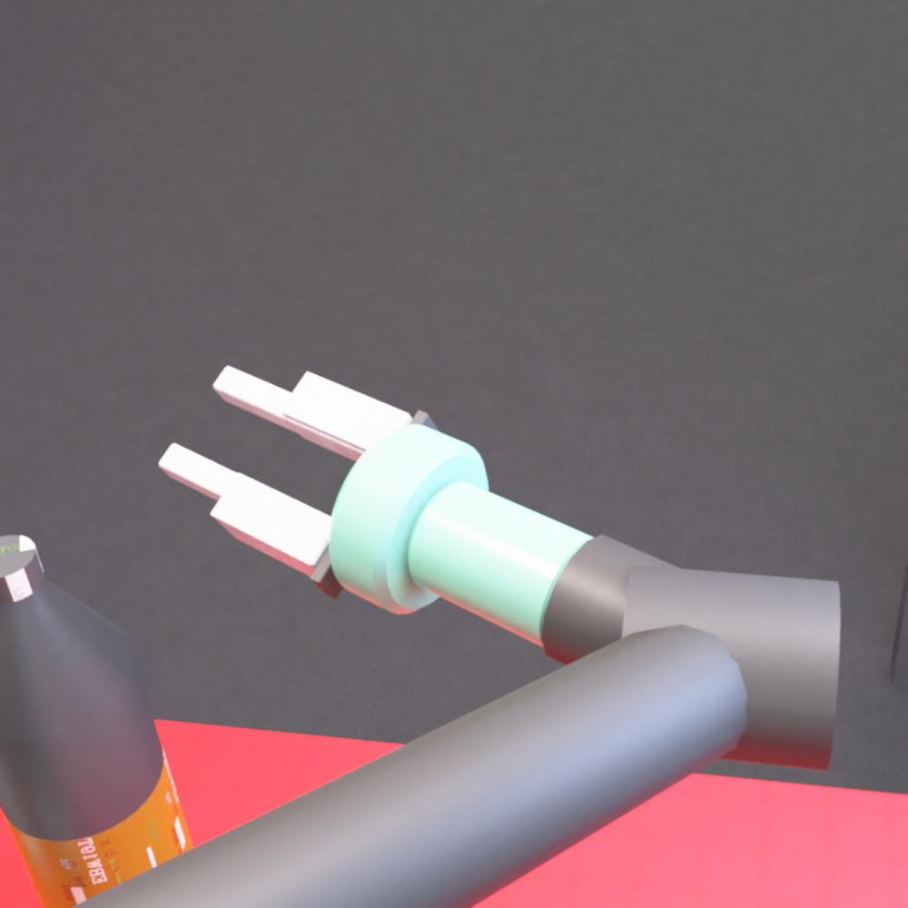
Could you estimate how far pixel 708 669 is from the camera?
51.8 cm

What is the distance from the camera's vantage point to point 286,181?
3.52 metres

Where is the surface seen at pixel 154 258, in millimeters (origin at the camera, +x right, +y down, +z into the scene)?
(-687, -449, 3260)

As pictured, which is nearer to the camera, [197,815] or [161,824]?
[161,824]

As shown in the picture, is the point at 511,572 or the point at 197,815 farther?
the point at 197,815

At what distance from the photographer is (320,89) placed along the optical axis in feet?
12.94

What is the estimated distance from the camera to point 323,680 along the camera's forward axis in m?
2.18

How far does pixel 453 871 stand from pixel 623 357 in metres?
2.41

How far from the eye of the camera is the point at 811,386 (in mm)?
2679

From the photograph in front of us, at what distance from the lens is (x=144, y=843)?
2.461ft

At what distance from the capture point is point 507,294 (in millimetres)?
3019

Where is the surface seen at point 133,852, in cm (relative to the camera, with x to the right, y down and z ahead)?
(-16.8, 20.9, 74.7)

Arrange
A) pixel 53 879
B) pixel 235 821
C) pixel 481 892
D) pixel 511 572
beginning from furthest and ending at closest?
pixel 235 821
pixel 53 879
pixel 511 572
pixel 481 892

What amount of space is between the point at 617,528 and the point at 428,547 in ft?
5.97

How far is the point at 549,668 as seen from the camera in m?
2.16

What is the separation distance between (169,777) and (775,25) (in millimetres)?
3728

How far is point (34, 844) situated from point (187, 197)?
2912 millimetres

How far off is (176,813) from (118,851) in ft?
0.15

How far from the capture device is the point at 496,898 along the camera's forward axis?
0.86m

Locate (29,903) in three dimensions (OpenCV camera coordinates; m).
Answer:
(-0.263, 0.279, 0.881)

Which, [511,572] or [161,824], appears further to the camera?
[161,824]

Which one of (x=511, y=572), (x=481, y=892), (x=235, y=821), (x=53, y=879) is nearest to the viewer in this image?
(x=481, y=892)

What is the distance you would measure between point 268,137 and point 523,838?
3444 mm
